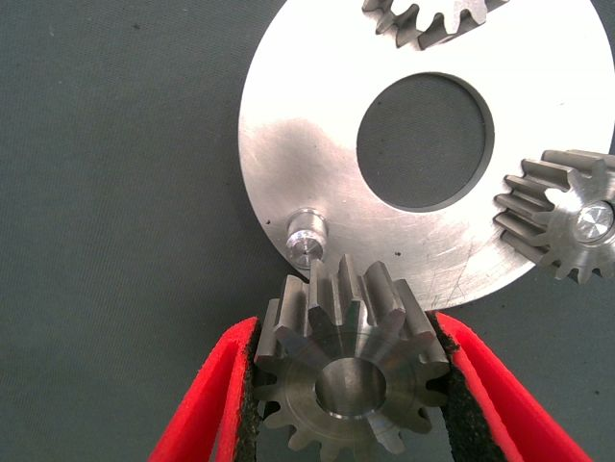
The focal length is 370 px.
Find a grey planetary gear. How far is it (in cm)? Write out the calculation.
Pixel: (351, 350)
Opposite edges: (255, 359), (446, 359)
Size in the image = 446 - 255 = 191 px
Actual size: about 4.0 cm
Depth = focal length * actual size / size in the image = 370 * 4.0 / 191 = 7.7 cm
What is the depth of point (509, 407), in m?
0.07
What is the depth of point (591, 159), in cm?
10.6
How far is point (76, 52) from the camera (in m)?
0.12
